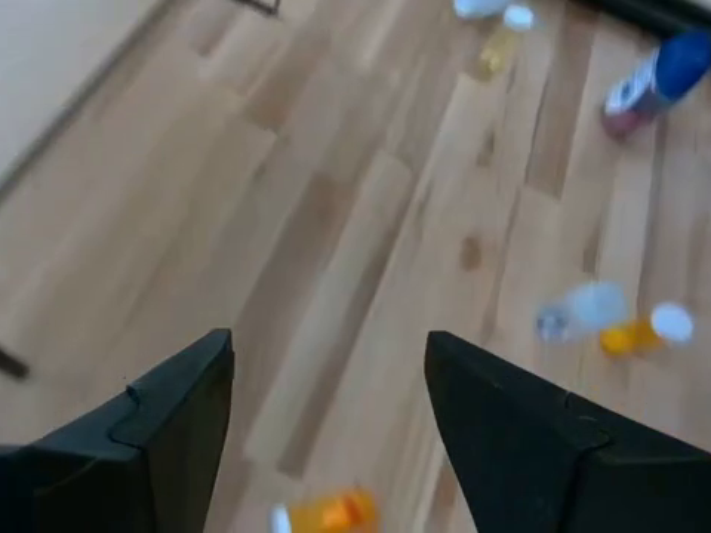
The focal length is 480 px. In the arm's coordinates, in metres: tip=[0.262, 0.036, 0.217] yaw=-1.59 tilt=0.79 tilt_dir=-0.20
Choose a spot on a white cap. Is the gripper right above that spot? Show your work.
White cap: pixel (671, 320)
Where the gripper would land: (249, 441)
Gap right in the image ≈ 0.300 m
Gap up in the image ≈ 0.081 m
Image right, in the arm's axes = (cos(yaw), sin(yaw)) = (cos(-1.59), sin(-1.59)) = (-0.019, -1.000)
Image up, in the arm's axes = (-sin(yaw), cos(yaw)) = (1.000, -0.019)
Move = gap right · image right + gap up · image up = 0.300 · (-0.019, -1.000) + 0.081 · (1.000, -0.019) = (0.075, -0.302) m
New position = tip + move = (0.262, 0.036) + (0.075, -0.302) = (0.337, -0.266) m
Length of the move = √(0.075² + (-0.302)²) = 0.311 m
Lined up (within 0.02 m)? 0.311 ≥ 0.02, so no
